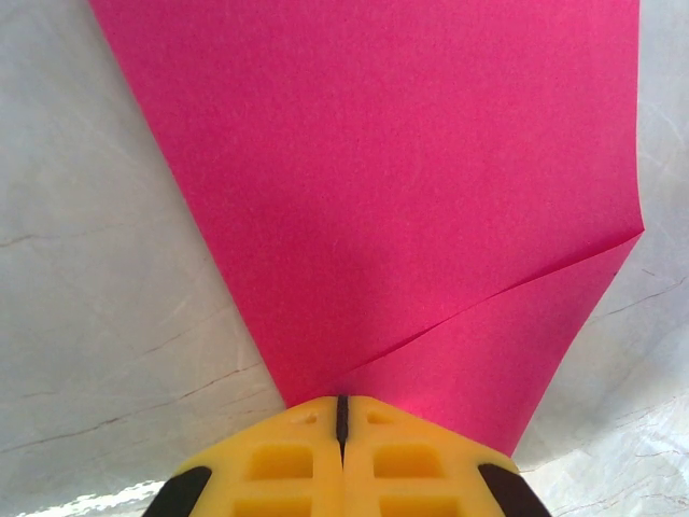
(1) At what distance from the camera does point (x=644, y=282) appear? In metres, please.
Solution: About 0.12 metres.
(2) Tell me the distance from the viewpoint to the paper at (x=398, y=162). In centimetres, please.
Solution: About 8 centimetres.
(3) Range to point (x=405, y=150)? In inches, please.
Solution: About 3 inches.
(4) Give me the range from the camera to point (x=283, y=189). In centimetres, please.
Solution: About 7 centimetres.
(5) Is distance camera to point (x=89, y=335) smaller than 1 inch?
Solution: No.
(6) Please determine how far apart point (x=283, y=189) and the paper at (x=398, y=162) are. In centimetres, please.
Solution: About 2 centimetres.
